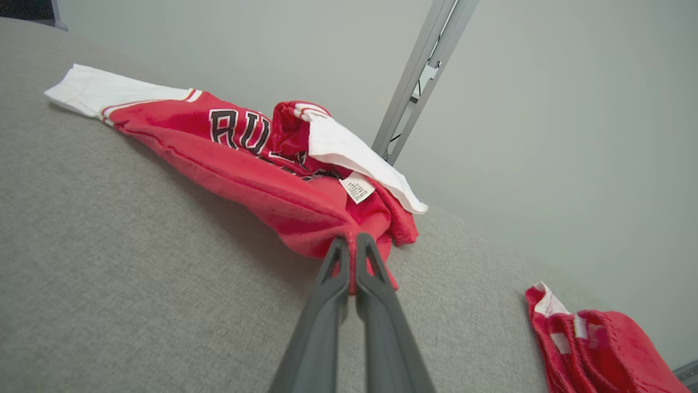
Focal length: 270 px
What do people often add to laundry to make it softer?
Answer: Fabric softener
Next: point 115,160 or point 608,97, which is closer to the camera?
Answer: point 115,160
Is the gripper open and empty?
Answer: No, its fingers are pinching some fabric.
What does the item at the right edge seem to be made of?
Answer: It seems to be made of soft fabric.
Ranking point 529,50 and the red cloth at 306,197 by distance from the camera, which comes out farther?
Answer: point 529,50
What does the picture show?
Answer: A gripper is holding a red and white garment with lettering on a grey surface, with another folded red cloth off to the right.
